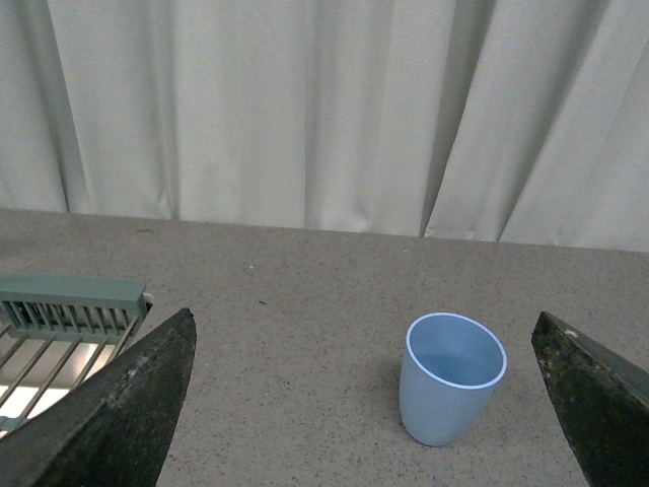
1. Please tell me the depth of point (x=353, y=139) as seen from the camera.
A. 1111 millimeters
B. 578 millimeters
B
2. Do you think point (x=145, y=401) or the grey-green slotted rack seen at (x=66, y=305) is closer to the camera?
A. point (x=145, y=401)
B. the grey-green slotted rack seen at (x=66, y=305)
A
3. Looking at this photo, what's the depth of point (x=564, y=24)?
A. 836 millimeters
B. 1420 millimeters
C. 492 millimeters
C
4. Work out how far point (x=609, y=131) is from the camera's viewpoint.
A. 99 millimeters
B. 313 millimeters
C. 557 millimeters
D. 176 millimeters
C
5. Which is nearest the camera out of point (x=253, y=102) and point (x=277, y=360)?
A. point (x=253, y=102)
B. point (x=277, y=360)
B
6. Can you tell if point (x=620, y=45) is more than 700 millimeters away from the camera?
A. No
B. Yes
A
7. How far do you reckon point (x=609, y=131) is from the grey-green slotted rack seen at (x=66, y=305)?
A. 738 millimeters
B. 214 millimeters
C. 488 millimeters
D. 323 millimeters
A
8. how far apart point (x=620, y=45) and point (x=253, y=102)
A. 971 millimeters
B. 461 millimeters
B
